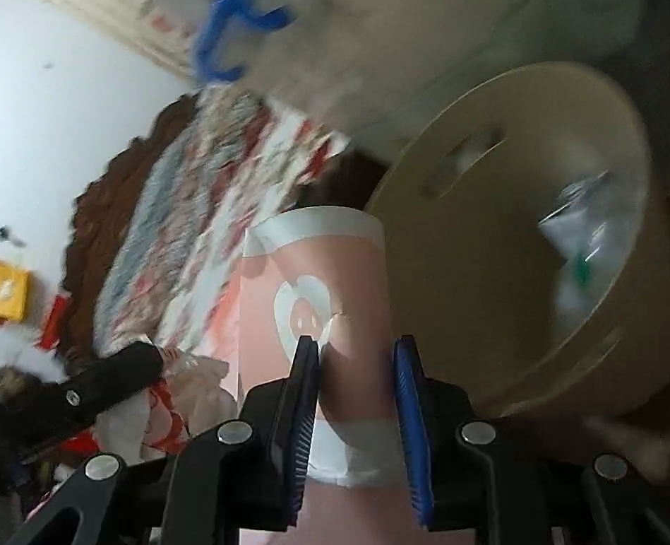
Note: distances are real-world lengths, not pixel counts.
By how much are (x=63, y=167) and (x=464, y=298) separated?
8.475 feet

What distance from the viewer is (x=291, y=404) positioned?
0.091 m

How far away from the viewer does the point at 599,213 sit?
19.7 centimetres

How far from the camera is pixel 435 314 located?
1.073 feet

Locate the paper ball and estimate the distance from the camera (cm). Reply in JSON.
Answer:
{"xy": [186, 396], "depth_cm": 17.1}

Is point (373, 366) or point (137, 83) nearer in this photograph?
point (373, 366)

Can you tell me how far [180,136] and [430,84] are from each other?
2.245 metres

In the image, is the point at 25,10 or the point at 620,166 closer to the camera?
the point at 620,166

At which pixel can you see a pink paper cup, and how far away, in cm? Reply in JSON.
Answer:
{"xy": [317, 290], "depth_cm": 13.3}

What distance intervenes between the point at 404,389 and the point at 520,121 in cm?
25.5

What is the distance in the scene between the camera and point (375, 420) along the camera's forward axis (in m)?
0.112

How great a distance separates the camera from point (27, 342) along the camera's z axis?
2145 millimetres

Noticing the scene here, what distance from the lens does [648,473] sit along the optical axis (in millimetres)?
243

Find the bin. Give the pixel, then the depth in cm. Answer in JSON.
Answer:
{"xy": [567, 361], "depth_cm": 16.3}

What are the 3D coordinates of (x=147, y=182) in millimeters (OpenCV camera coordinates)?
(-1066, -496, 2270)

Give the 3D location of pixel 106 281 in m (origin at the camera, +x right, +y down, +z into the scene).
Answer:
(-1.331, 0.067, 2.282)

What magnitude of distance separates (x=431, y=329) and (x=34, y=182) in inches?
103.54

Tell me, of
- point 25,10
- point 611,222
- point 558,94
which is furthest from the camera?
point 25,10

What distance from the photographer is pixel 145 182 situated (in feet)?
7.524

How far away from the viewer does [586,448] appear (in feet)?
0.984
